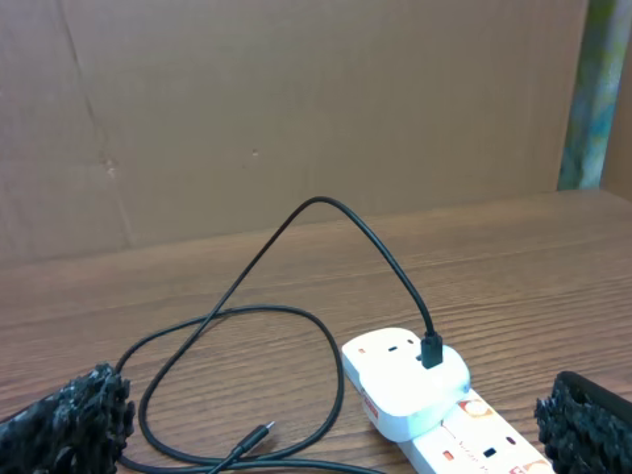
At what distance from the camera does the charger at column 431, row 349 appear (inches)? 10.5 in
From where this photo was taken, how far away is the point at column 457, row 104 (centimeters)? 59.8 cm
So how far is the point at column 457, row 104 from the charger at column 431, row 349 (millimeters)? 442 mm
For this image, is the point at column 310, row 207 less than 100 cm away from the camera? Yep
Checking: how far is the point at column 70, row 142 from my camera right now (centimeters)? 56.5 cm
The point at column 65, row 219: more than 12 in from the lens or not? Yep
